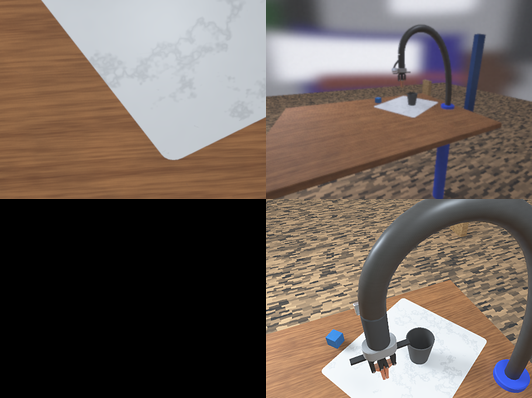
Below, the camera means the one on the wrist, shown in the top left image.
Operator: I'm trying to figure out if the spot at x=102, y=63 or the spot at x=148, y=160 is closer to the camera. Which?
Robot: the spot at x=102, y=63
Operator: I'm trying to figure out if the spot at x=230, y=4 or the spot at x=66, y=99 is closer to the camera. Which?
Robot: the spot at x=230, y=4
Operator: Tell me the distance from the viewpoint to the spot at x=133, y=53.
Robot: 26.3 cm
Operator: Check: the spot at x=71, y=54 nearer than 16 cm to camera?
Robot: no
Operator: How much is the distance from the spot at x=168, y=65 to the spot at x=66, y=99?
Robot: 8.6 cm
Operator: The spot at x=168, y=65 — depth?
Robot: 26.9 cm
